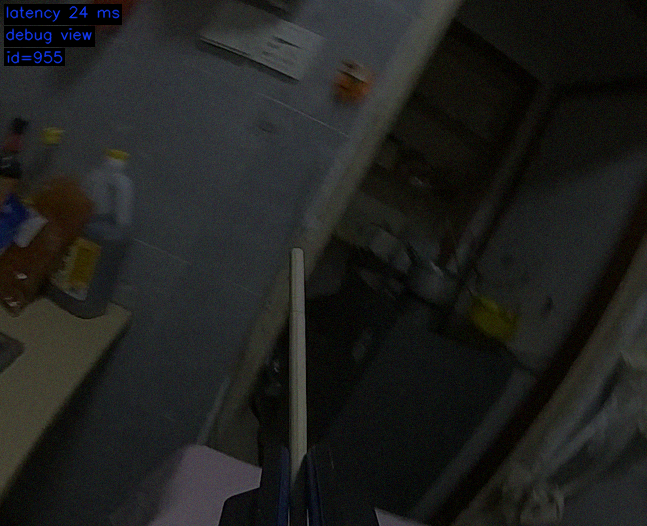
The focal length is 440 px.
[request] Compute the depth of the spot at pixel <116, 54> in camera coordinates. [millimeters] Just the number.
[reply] 598
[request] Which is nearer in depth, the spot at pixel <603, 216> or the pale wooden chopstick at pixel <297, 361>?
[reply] pale wooden chopstick at pixel <297, 361>
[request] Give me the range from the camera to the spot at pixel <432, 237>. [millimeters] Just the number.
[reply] 2081
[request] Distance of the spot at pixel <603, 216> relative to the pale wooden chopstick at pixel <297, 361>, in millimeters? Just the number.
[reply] 1450
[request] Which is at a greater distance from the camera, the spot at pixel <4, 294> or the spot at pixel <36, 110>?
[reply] spot at pixel <36, 110>
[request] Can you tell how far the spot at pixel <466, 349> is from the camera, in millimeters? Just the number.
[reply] 1218
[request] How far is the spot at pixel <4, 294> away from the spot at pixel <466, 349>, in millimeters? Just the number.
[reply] 1141
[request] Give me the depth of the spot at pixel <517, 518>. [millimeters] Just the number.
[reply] 797
